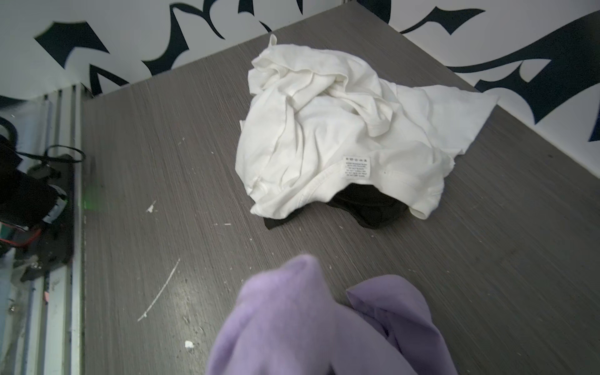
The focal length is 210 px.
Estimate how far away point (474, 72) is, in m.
0.419
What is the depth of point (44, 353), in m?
0.250
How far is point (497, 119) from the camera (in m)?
0.359
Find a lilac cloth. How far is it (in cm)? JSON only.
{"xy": [288, 332], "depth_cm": 7.3}
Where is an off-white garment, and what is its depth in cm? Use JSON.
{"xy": [326, 113], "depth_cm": 26.4}
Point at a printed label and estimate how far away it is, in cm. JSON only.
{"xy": [357, 164], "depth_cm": 23.1}
